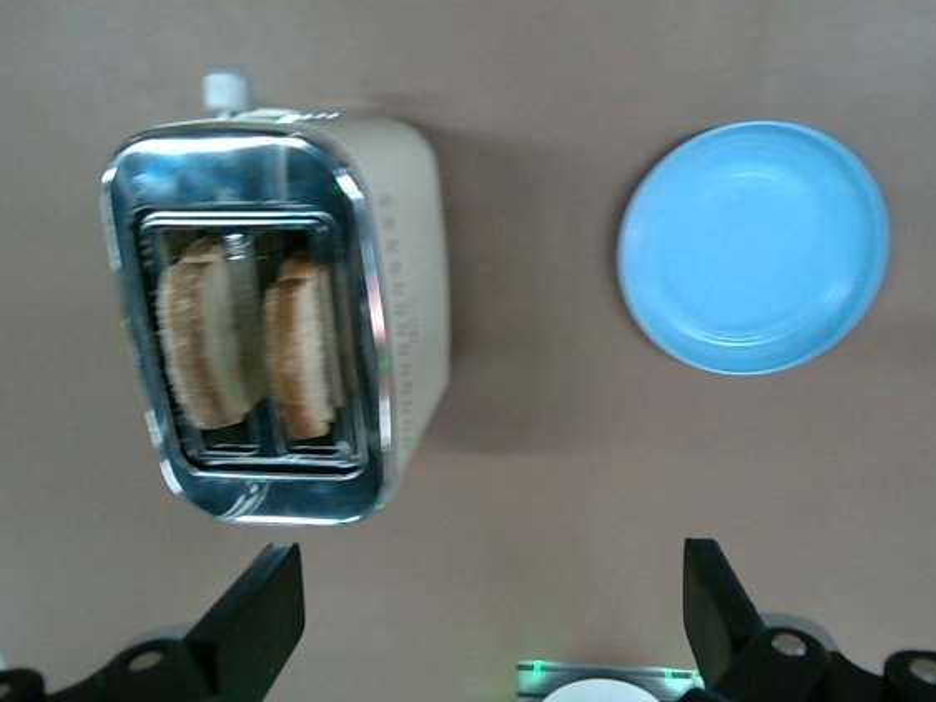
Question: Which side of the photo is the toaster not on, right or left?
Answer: right

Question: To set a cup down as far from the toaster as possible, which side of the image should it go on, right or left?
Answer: right

